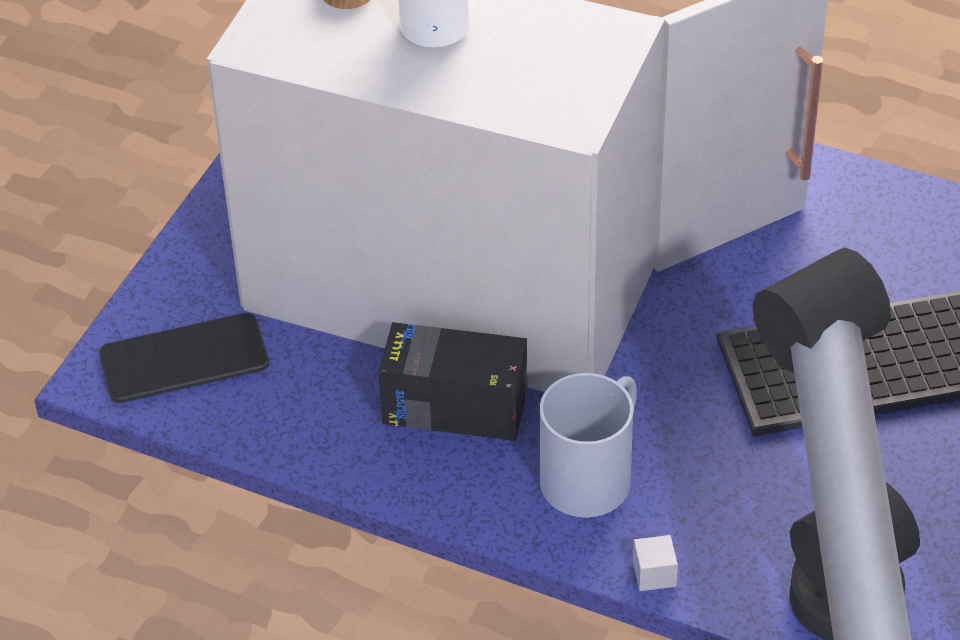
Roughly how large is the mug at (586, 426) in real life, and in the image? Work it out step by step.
True size ≈ 13.6 cm
Edges: (580, 516), (590, 373)
Size in pixels = √((590 - 580)² + (516 - 373)²) = 143 px
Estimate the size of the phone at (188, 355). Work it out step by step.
True size ≈ 15.9 cm
Edges: (105, 375), (262, 339)
Size in pixels = √((262 - 105)² + (375 - 339)²) = 161 px
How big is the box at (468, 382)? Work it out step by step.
True size ≈ 14.4 cm
Edges: (378, 371), (526, 390)
Size in pixels = √((526 - 378)² + (390 - 371)²) = 149 px
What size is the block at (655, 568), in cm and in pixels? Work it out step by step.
True size ≈ 4.7 cm
Edges: (652, 537), (658, 588)
Size in pixels = √((658 - 652)² + (588 - 537)²) = 51 px
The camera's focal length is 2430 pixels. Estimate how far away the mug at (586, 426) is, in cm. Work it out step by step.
Distance = focal length · true size / size in pixels = 2430 · 13.6 / 143 = 231.1 cm
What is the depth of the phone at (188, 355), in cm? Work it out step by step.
Distance = focal length · true size / size in pixels = 2430 · 15.9 / 161 = 240.0 cm
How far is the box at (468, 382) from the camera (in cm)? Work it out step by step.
Distance = focal length · true size / size in pixels = 2430 · 14.4 / 149 = 234.8 cm
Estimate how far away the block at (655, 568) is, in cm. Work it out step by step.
Distance = focal length · true size / size in pixels = 2430 · 4.7 / 51 = 223.9 cm
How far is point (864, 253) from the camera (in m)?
2.502
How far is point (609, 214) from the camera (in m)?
2.234
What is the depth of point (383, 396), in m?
2.328
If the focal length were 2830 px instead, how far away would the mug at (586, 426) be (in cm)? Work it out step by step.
Distance = focal length · true size / size in pixels = 2830 · 13.6 / 143 = 269.1 cm
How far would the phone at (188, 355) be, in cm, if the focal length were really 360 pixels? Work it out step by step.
Distance = focal length · true size / size in pixels = 360 · 15.9 / 161 = 35.6 cm
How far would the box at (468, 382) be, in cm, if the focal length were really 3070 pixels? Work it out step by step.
Distance = focal length · true size / size in pixels = 3070 · 14.4 / 149 = 296.7 cm
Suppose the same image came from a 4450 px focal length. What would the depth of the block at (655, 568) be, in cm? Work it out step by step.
Distance = focal length · true size / size in pixels = 4450 · 4.7 / 51 = 410.1 cm
